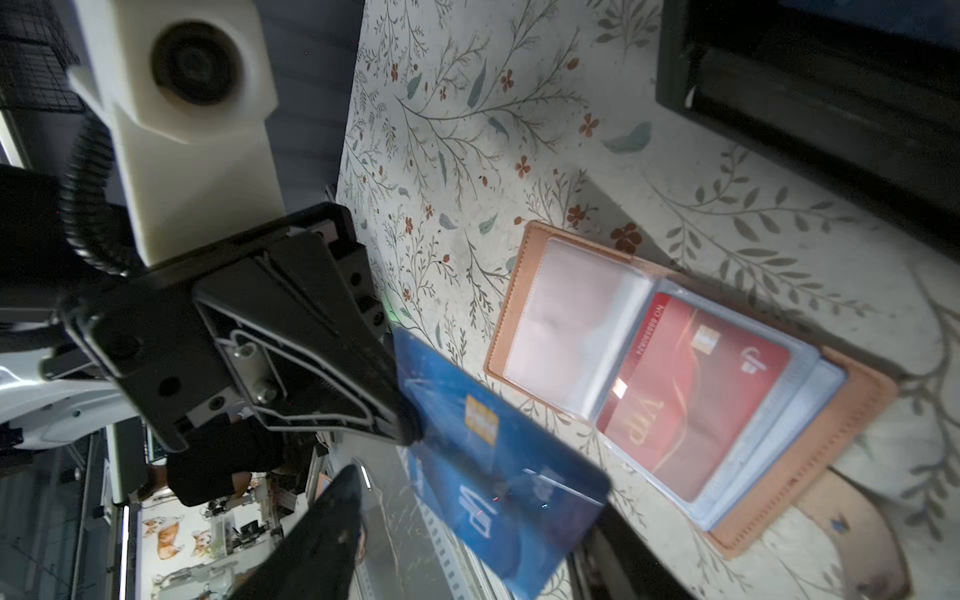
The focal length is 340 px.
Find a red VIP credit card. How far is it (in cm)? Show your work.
Position in the image: (698, 373)
Opposite edges: (649, 470), (726, 320)
Apparent size = √((726 - 649)² + (470 - 320)²) = 169 px
Physical size ≈ 8.4 cm
Depth = focal length · physical size / apparent size = 340 · 8.4 / 169 = 16.9 cm
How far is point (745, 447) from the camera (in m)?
0.148
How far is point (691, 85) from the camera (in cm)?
12.3
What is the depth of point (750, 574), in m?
0.157
